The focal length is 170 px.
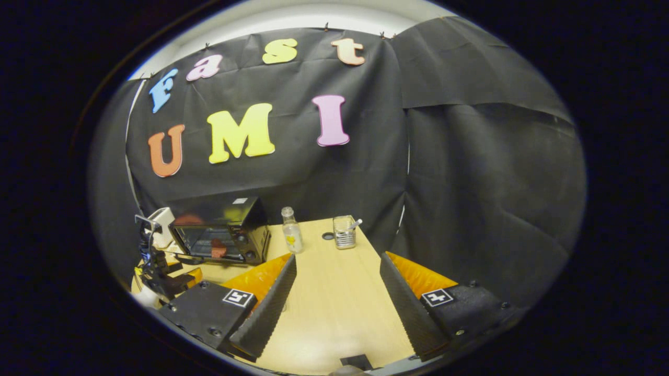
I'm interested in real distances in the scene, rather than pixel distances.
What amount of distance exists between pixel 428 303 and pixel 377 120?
919mm

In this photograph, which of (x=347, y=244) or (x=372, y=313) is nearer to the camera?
(x=372, y=313)

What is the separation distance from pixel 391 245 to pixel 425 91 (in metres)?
1.113

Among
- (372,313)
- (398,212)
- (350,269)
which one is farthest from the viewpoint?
(398,212)

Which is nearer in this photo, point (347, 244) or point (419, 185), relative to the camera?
point (347, 244)

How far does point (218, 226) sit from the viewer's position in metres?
0.404

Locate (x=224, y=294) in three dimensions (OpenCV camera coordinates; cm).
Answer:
(-6.2, 6.5, 6.0)

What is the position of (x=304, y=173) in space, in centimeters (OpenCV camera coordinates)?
(-15.0, -10.7, 81.2)

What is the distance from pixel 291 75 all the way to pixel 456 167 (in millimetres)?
943

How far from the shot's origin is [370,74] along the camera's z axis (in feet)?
2.294

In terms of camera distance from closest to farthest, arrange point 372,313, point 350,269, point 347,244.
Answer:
point 372,313 < point 350,269 < point 347,244

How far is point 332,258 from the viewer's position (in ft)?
1.718

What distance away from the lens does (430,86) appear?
0.548 m

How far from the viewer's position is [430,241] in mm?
772

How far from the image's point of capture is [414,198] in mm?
891

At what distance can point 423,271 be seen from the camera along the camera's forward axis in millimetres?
95

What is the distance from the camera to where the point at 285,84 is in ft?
2.150

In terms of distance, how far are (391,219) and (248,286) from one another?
102.7 cm

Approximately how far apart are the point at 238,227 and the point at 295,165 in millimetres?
468

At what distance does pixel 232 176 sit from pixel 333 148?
0.539m

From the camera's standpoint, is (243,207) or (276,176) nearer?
(243,207)

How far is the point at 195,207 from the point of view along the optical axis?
0.529 metres

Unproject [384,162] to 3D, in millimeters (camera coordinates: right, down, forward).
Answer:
(273, -186, 874)
